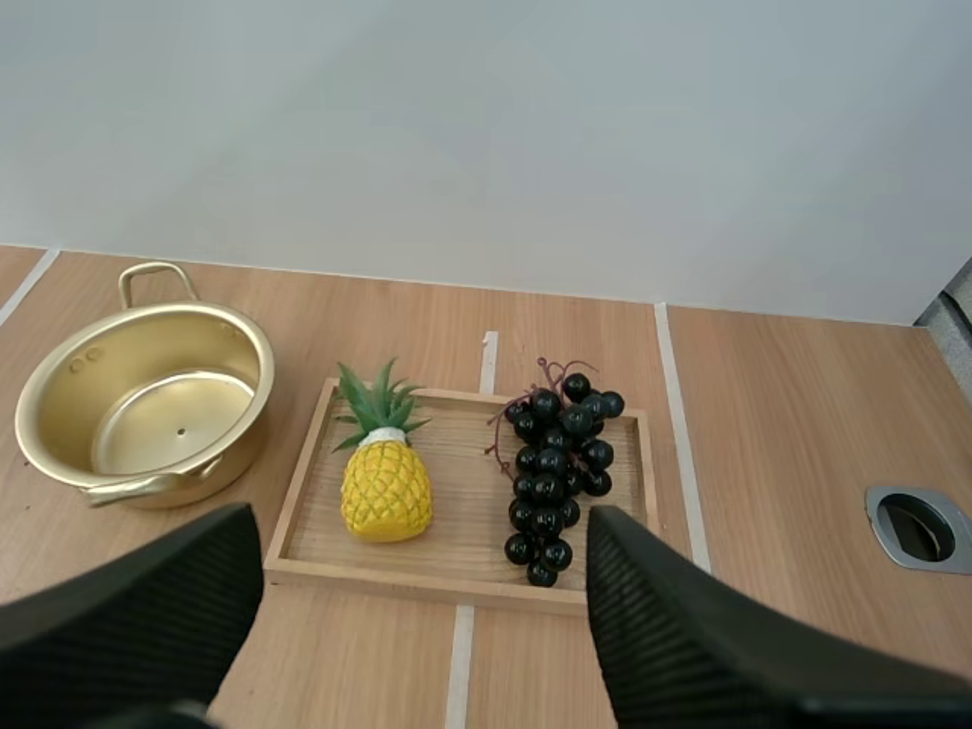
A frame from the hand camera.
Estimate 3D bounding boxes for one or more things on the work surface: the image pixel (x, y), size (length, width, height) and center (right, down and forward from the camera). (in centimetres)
1. gold metal pot: [164, 406], [15.8, 15.6, 8.4], [-23.4, 3.5, 43.2] cm

